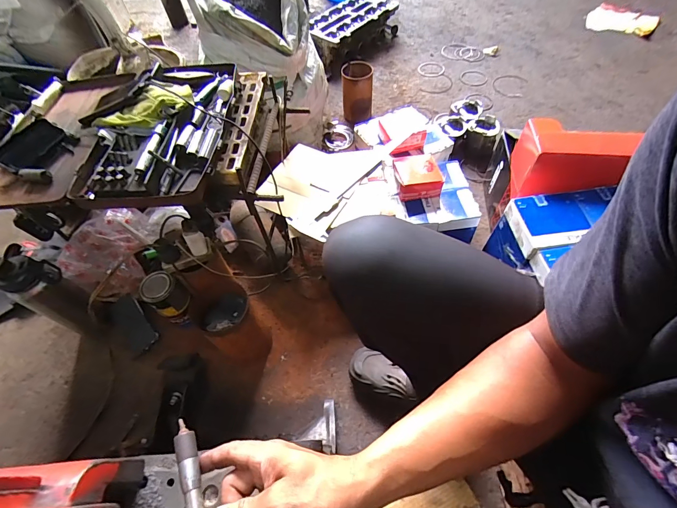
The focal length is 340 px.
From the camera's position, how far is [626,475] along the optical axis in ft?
0.861

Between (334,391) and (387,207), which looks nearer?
(334,391)

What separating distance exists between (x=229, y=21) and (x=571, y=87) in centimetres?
115.6

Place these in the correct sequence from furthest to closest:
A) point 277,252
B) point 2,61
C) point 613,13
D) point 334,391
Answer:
point 613,13 → point 2,61 → point 277,252 → point 334,391

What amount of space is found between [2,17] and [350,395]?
186.0cm

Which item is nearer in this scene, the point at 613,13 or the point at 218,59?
the point at 218,59

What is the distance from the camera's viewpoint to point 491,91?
3.985 feet

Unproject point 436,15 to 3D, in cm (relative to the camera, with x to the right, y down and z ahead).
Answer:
(45.2, -110.1, 154.9)

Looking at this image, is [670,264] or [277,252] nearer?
[670,264]

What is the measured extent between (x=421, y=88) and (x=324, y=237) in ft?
2.942

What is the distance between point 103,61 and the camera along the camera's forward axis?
0.954 metres

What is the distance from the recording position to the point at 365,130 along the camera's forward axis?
37.68 inches

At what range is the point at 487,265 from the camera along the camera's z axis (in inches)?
15.33

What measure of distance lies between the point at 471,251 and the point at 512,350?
0.123 meters

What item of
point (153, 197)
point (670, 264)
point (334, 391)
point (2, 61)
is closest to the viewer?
point (670, 264)

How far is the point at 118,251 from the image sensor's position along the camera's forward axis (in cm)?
74.4

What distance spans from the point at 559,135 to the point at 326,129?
70.0cm

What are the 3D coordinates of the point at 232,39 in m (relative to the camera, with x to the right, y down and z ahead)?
(-0.265, -0.539, 0.841)

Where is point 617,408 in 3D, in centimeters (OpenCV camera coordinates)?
(21.8, 12.1, 26.2)

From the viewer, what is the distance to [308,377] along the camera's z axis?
27.95 inches

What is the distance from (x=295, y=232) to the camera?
0.699 metres

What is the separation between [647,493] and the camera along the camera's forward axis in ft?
0.811

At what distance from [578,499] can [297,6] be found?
104.3 centimetres
